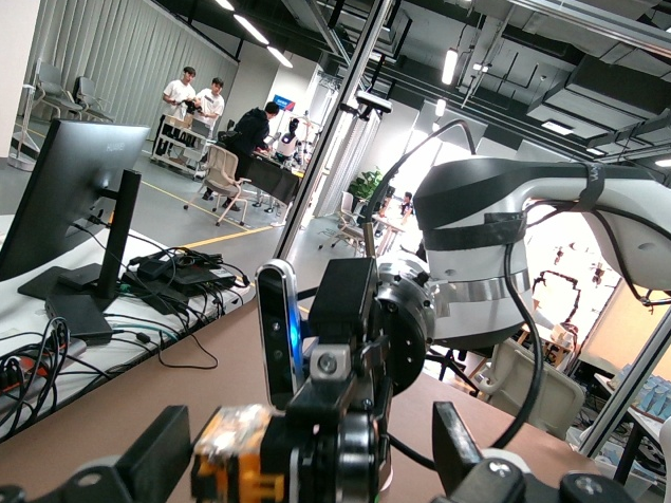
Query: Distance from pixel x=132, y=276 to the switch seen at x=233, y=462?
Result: approx. 109 cm
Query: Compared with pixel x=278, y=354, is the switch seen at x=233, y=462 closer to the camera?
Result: yes
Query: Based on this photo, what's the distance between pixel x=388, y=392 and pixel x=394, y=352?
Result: approx. 4 cm
